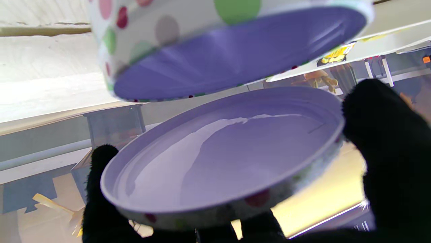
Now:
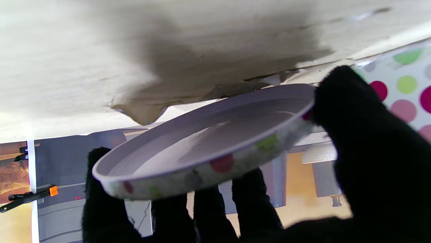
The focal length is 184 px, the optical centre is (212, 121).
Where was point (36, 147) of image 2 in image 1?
out of view
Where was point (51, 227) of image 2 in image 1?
out of view
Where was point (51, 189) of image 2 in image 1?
out of view
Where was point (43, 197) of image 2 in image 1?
out of view
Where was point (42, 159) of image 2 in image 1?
out of view
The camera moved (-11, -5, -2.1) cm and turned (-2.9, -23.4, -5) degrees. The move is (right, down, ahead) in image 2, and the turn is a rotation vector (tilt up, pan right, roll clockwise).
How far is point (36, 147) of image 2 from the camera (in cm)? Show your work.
Match in image 1: out of view, so can't triangulate
Depth by eye ≈ 51.0 cm
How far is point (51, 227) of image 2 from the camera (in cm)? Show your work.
Match in image 1: out of view, so can't triangulate
Depth by eye ≈ 53.0 cm
